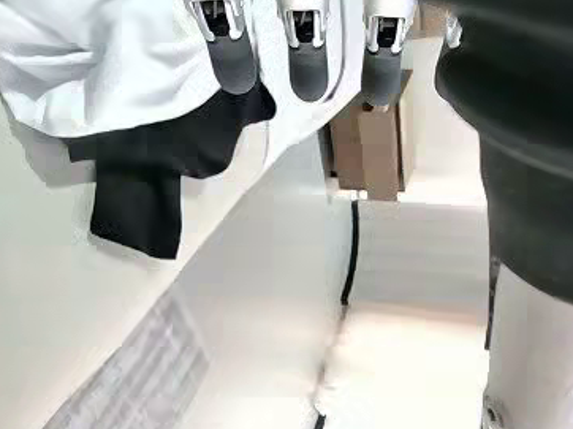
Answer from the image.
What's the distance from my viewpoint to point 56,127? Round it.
0.36 metres, roughly.
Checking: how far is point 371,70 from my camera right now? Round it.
Maybe 0.16 metres.
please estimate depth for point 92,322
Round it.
Approximately 0.45 metres.
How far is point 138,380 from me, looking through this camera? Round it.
I'd say 1.17 metres.
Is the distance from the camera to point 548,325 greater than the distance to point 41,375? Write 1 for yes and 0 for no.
0
